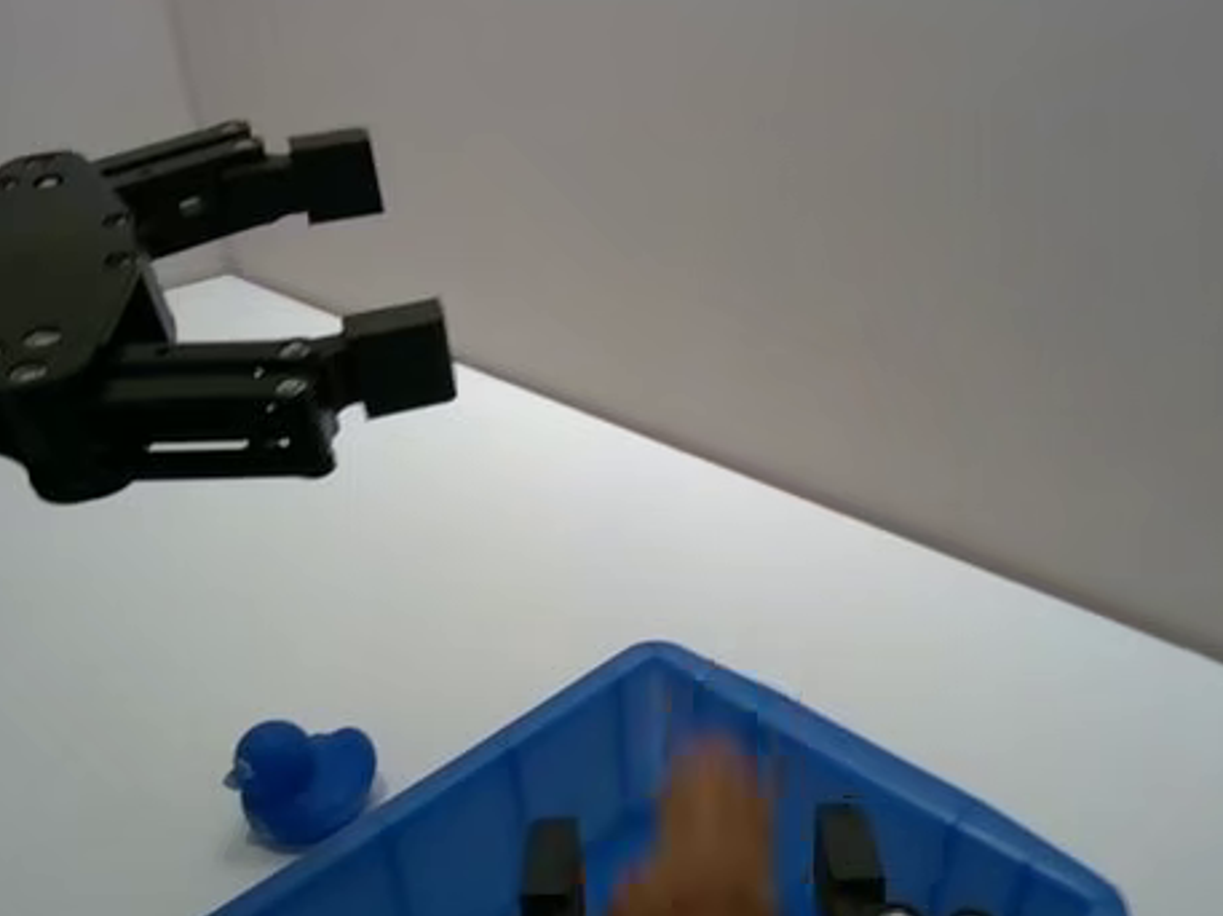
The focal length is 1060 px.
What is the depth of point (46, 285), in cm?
19.0
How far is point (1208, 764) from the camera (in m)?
0.420
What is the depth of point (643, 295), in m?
0.623
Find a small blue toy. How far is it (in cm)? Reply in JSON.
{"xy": [306, 783], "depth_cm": 37.5}
